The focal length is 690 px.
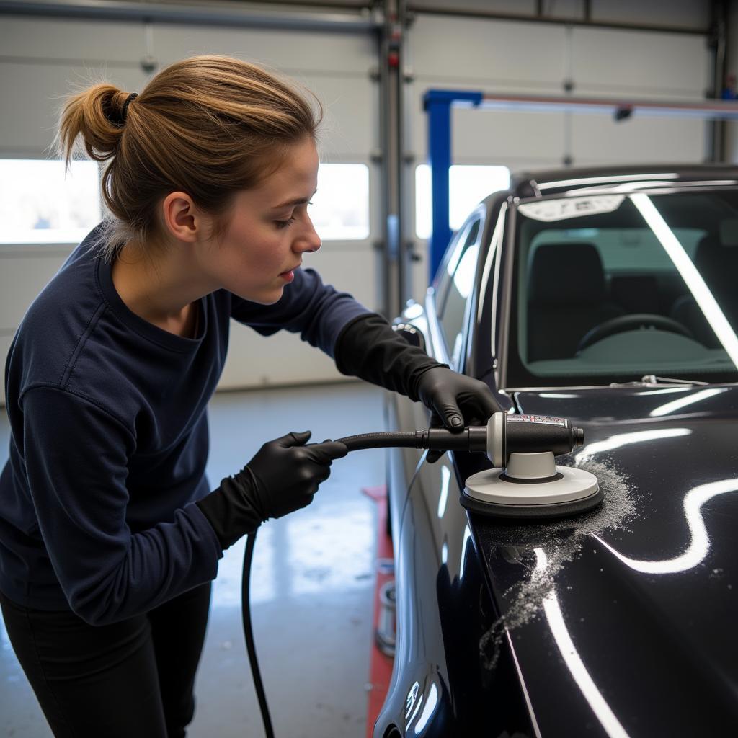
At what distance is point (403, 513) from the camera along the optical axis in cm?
128

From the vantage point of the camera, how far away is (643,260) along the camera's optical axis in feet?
5.54

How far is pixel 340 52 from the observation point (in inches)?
253

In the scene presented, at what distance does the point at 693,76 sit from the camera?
23.9ft

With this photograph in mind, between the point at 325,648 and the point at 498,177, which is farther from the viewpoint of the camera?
the point at 498,177

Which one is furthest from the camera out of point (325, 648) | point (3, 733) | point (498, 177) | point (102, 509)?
point (498, 177)

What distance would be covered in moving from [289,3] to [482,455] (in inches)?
245

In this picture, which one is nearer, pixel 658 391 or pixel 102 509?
pixel 102 509

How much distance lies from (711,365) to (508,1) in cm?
644

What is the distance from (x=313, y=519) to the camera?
3230mm

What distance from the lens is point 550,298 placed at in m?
1.66

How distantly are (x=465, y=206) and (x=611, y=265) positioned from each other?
5.33 metres

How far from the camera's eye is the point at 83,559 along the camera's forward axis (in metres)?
0.89

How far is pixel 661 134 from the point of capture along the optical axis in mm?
7266

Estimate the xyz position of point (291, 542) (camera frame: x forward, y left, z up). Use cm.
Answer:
(299, 34, -75)

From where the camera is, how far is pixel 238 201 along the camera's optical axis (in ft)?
3.04

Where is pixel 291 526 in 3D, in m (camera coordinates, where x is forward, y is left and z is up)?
(3.16, 0.35, -0.72)

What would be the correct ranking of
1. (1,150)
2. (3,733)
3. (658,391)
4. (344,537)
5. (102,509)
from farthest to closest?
(1,150), (344,537), (3,733), (658,391), (102,509)

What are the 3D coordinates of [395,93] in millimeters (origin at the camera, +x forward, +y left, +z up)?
(6516, -248, 2598)

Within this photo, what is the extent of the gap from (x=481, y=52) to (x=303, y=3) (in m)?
1.75

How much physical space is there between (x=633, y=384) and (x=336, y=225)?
5.65 meters

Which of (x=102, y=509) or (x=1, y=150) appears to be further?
(x=1, y=150)

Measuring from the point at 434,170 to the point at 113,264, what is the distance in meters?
2.37
